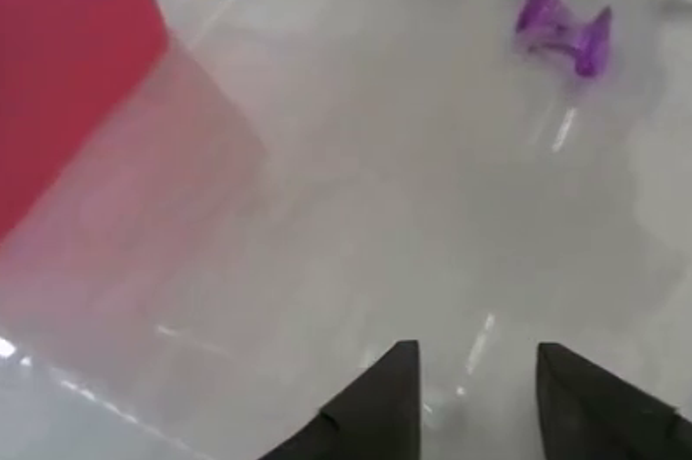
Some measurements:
You're trying to reach the pink bin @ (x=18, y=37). Move left or right? Answer: Left.
Suppose you drive the end effector forward by 3.7 inches. Would you still come up short of the pink bin? Answer: No.
Would a 5 inches advance of the TCP along its approach vector fall short of the tiny purple decoration? Answer: No.
Does the direction the gripper faces take it within 2 inches of the tiny purple decoration? Answer: No.
